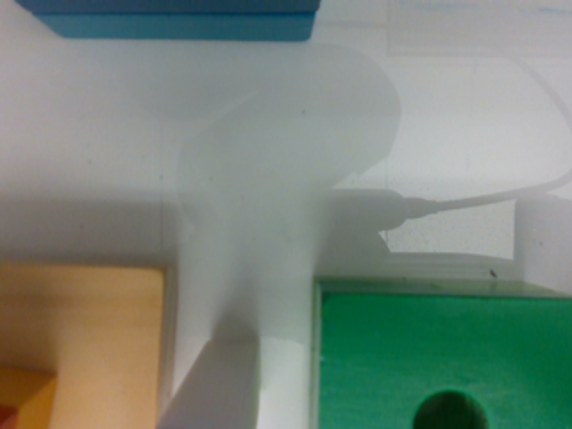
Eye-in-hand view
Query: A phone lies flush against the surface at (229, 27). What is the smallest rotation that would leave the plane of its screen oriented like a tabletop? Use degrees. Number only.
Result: 89
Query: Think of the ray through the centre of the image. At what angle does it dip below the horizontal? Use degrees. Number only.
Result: 89
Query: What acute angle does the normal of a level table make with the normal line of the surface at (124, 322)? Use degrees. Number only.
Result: 4
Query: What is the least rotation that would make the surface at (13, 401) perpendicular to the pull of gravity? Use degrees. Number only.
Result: 89
